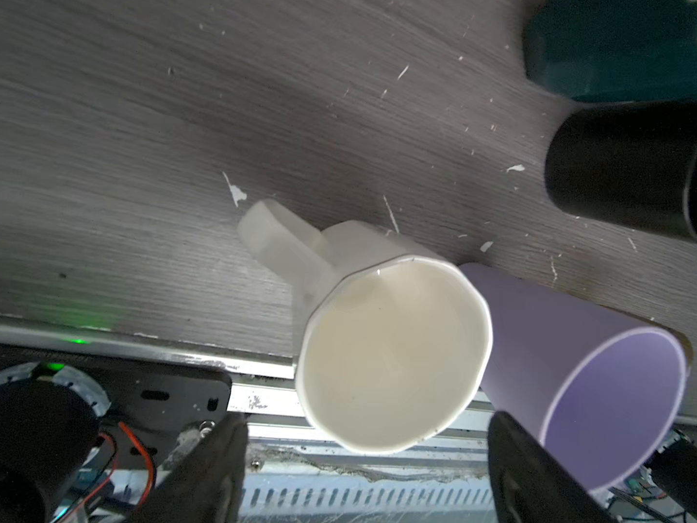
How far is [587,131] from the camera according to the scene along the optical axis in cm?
21.8

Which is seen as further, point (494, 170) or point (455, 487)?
point (455, 487)

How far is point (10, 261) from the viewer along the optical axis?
17.4 centimetres

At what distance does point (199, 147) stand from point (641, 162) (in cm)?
25.8

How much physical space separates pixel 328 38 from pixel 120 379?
22.4 centimetres

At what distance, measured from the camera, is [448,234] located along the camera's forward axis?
0.24m

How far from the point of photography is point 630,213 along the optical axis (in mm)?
202

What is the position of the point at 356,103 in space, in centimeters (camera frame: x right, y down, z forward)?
(0.6, -9.1, 19.5)

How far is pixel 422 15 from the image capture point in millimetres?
191

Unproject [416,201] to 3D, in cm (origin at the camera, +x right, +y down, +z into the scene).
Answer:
(4.8, -4.0, 22.4)

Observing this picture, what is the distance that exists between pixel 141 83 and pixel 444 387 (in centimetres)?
20.3

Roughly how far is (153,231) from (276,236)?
0.337 ft

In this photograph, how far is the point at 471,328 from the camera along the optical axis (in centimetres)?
13.8

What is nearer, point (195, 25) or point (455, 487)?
point (195, 25)

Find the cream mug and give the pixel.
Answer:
[394, 357]

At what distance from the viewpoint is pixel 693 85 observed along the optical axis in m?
0.14

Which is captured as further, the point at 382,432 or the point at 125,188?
the point at 125,188

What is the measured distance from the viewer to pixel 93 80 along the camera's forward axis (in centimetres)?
16.0
